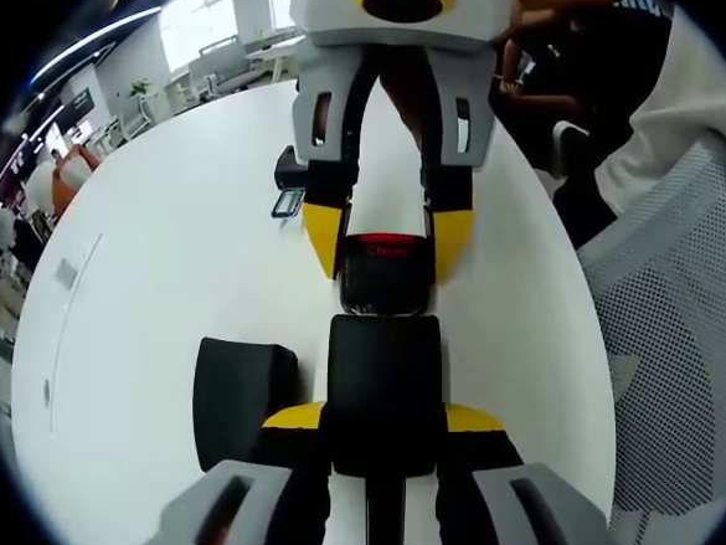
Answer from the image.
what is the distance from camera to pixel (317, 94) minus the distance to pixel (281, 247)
-7.2 centimeters
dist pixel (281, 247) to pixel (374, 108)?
25.7 centimeters
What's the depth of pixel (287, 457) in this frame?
6.5 centimeters
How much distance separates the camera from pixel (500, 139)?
26.2 centimeters
